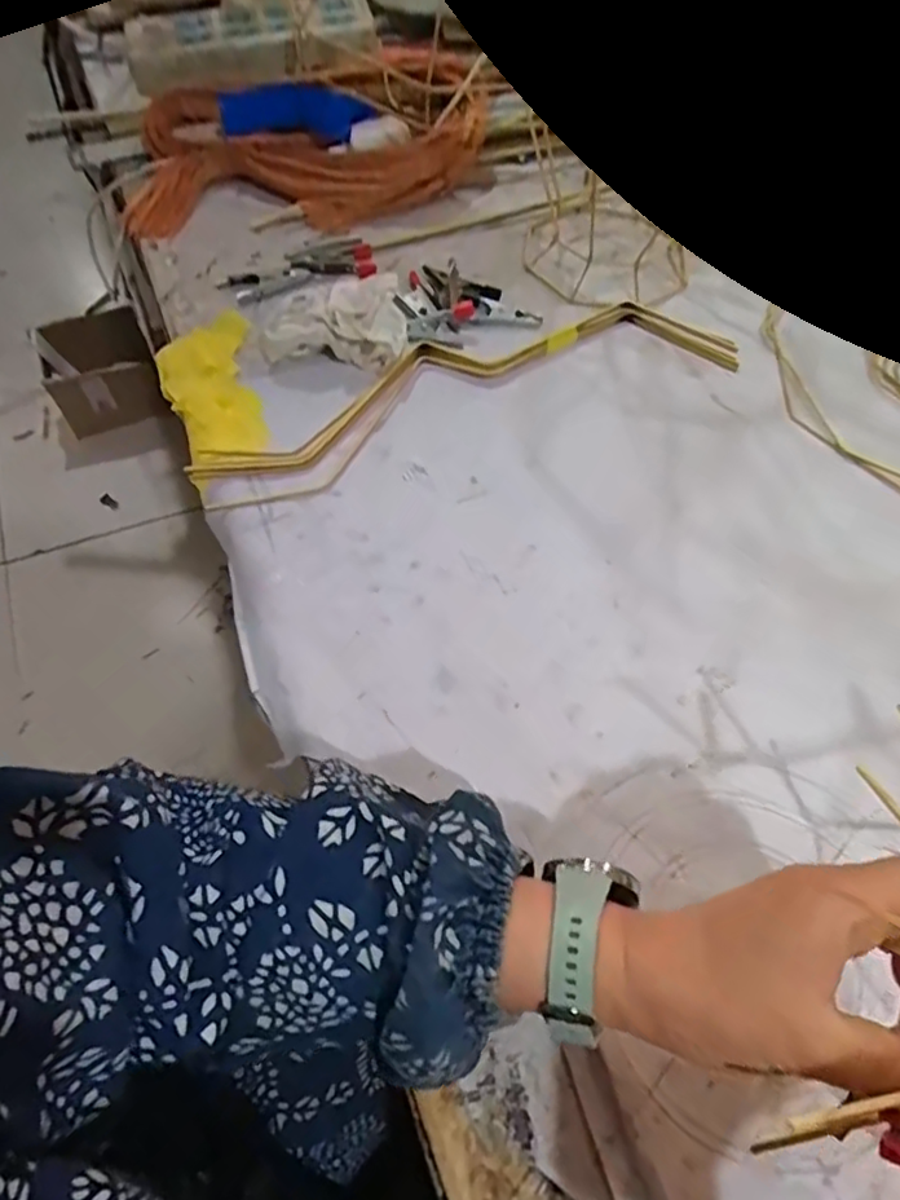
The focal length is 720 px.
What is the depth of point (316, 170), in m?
0.62
